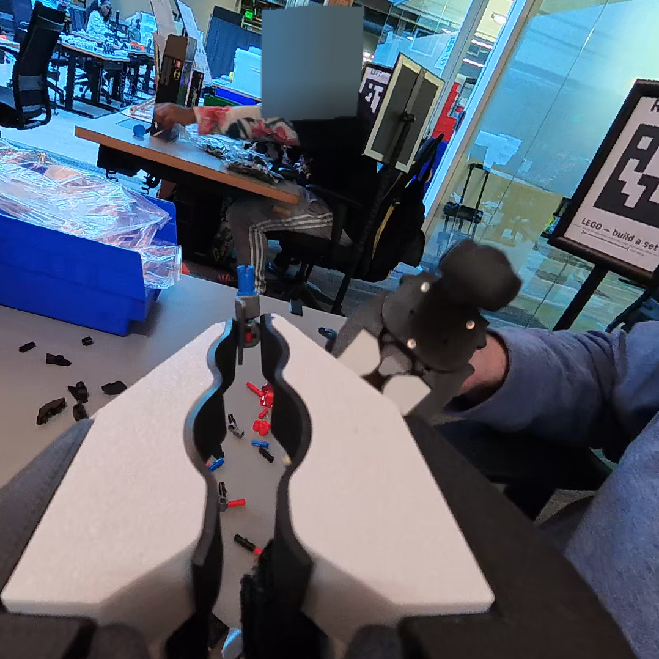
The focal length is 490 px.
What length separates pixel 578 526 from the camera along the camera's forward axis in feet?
1.203

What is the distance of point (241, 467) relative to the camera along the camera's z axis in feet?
1.301

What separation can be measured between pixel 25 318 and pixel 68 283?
63 millimetres

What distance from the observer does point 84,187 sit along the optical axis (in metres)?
0.545

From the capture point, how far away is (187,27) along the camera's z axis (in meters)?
2.973

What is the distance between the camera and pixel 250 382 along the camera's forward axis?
0.518 m

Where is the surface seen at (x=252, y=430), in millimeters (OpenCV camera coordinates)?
(-76, 96, 447)

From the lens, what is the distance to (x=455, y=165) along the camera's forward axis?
14.281 feet

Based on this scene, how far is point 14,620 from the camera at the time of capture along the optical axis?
0.052 metres

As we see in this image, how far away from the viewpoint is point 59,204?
1.582ft

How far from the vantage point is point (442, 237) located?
462.2cm

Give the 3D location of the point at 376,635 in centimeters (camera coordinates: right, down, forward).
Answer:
(0.5, 3.7, 5.8)

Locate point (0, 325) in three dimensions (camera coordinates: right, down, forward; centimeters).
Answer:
(-32.7, -0.4, 44.1)
